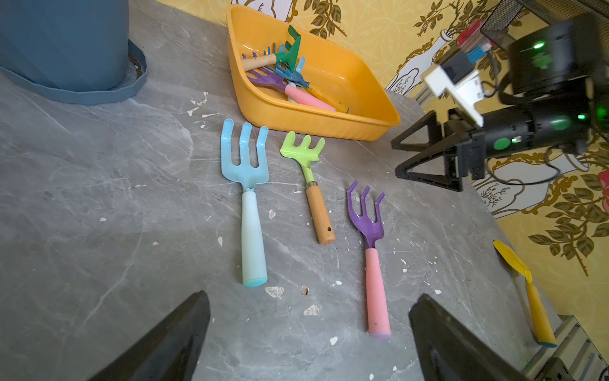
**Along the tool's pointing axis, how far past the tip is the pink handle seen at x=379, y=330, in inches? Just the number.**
3

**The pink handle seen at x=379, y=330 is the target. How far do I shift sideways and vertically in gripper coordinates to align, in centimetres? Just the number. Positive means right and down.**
[9, 16]

